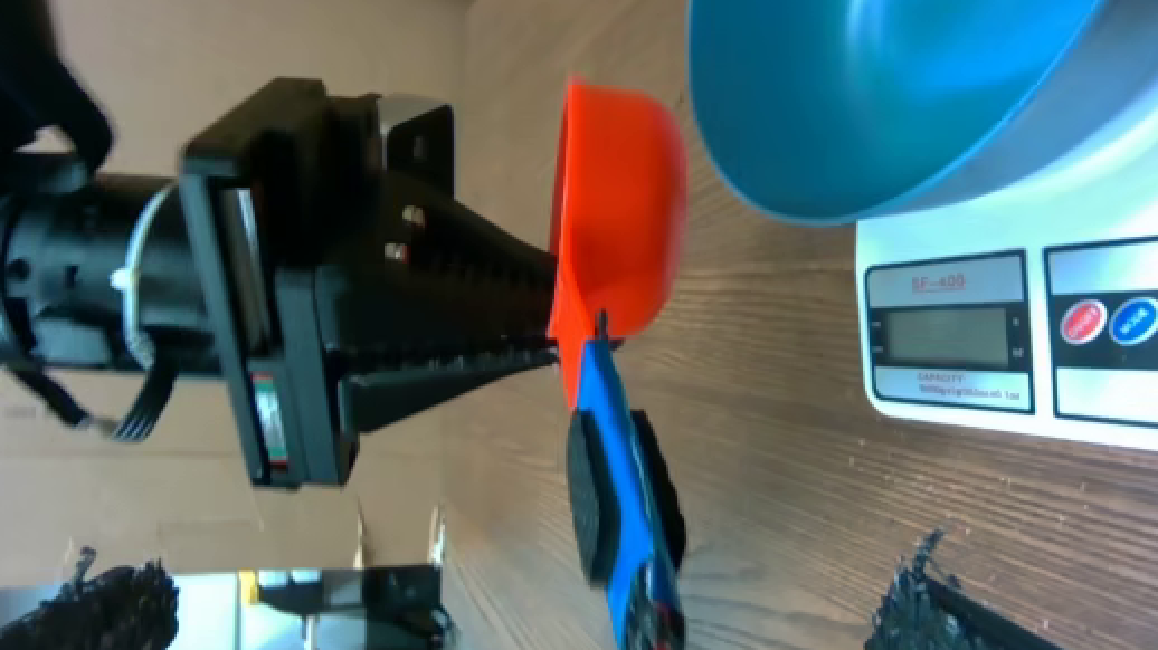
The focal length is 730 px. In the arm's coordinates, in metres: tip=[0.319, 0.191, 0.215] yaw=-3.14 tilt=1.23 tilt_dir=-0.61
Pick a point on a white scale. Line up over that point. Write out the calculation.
White scale: at (1056, 291)
Where the gripper would land: (596, 601)
Error right in the image ~ -0.050 m (measured in the arm's xy plane; from this camera angle, the point appears right of the landing spot)
Error up in the image ~ 0.071 m
Image right, in the arm's axes = (cos(yaw), sin(yaw)) = (cos(-3.14), sin(-3.14)) = (-1.000, -0.002)
Image up, in the arm's axes = (-sin(yaw), cos(yaw)) = (0.002, -1.000)
Move = error right * image right + error up * image up = -0.050 * (-1.000, -0.002) + 0.071 * (0.002, -1.000) = (0.050, -0.071) m
New position = tip + move = (0.319, 0.191) + (0.050, -0.071) = (0.369, 0.120) m
Length of the move = sqrt(0.050**2 + (-0.071)**2) = 0.087 m
Lined up to begin with (within 0.02 m)? 0.087 >= 0.02, so no
